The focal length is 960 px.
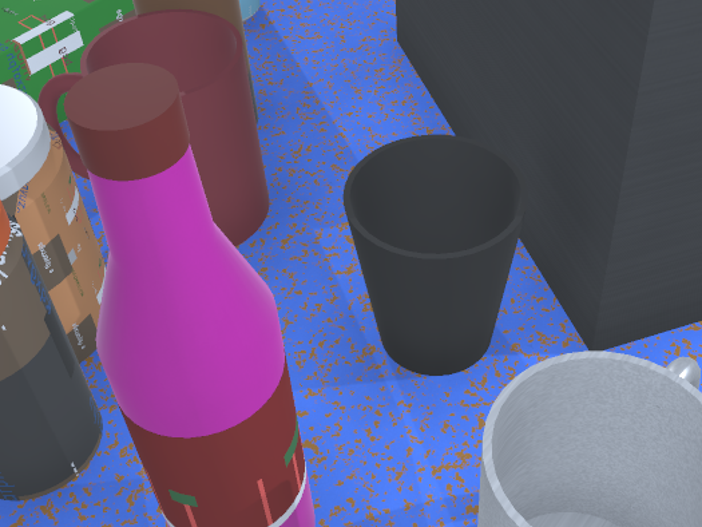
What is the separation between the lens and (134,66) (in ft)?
0.865

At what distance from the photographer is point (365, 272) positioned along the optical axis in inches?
17.06

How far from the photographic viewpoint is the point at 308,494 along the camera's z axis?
0.398 m

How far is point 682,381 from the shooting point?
0.324m

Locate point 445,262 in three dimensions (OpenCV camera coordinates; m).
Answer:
(0.039, 0.000, 0.395)

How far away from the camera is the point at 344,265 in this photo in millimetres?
526

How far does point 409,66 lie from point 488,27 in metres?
0.164

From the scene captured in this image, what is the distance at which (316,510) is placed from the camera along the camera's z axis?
42.4 centimetres

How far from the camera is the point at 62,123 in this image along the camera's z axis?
0.632 metres

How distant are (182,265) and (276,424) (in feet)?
0.270

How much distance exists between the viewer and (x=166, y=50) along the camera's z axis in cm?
53.0

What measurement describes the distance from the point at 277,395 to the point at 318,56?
386 mm

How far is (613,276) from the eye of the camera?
43.3 centimetres

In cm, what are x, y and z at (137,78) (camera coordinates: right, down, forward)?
(-5.8, -5.0, 26.0)

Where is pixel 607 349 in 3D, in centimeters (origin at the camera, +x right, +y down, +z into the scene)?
(12.8, 4.3, 47.4)
